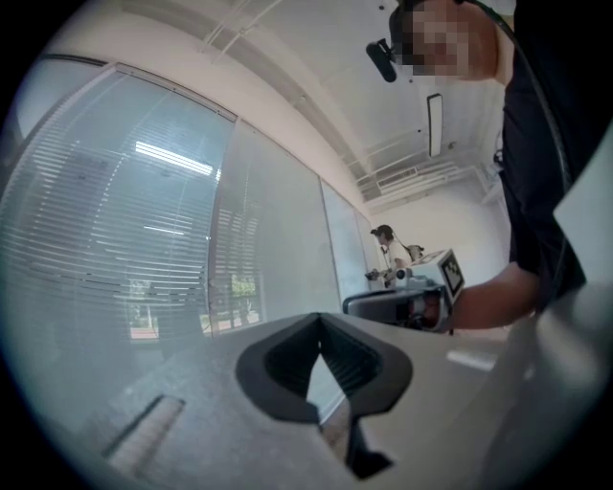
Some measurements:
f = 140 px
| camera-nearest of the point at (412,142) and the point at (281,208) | the point at (281,208) |
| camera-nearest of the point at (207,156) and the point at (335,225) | the point at (207,156) |
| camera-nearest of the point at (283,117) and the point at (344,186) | the point at (283,117) |
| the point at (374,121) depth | 1.89 m |
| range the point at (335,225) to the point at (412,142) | 2.56 m |
